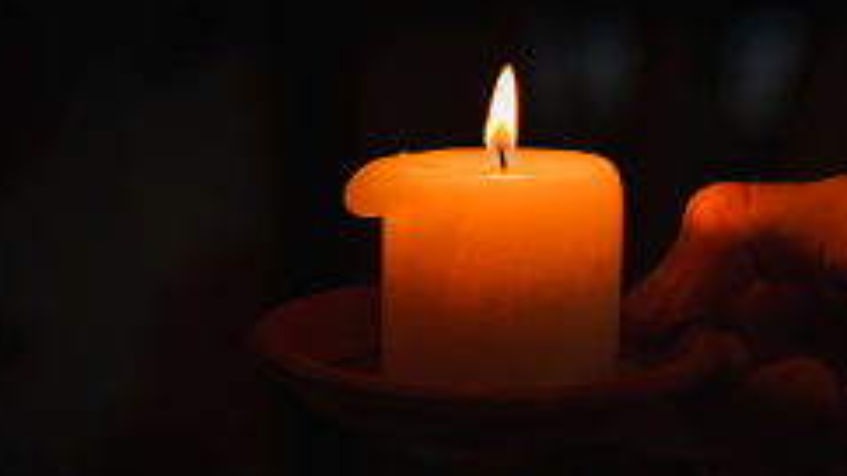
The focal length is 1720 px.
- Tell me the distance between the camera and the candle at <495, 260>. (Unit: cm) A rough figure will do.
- Around 47 centimetres
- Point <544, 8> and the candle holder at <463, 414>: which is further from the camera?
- Point <544, 8>
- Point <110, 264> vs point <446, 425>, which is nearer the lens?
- Point <446, 425>
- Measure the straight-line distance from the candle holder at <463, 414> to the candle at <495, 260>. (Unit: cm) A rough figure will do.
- Around 6 centimetres
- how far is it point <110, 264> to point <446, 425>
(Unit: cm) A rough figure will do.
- Around 22 centimetres
